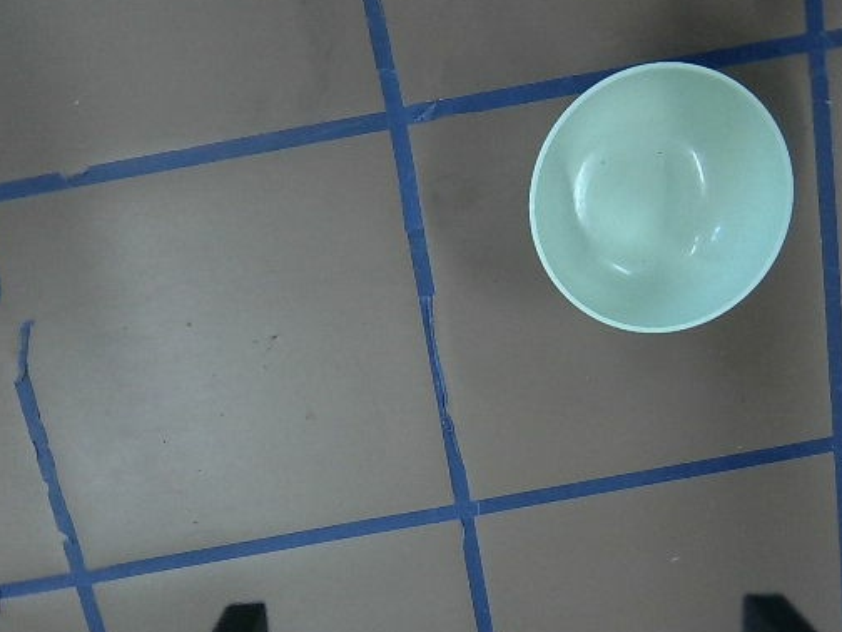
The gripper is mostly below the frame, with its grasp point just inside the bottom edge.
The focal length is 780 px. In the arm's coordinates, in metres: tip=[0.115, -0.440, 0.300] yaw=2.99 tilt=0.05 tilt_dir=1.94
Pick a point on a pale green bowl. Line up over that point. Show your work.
Pale green bowl: pixel (660, 194)
Where the gripper would land: (451, 353)
Gap right in the image ~ 0.122 m
Gap up in the image ~ 0.090 m
Image right, in the arm's axes = (cos(yaw), sin(yaw)) = (cos(2.99), sin(2.99)) = (-0.989, 0.151)
Image up, in the arm's axes = (-sin(yaw), cos(yaw)) = (-0.151, -0.989)
Move = gap right * image right + gap up * image up = 0.122 * (-0.989, 0.151) + 0.090 * (-0.151, -0.989) = (-0.134, -0.071) m
Goal = tip + move = (0.115, -0.440) + (-0.134, -0.071) = (-0.019, -0.511) m
Distance to move = sqrt((-0.134)**2 + (-0.071)**2) = 0.152 m
Lined up to begin with (within 0.02 m)? 0.152 >= 0.02, so no
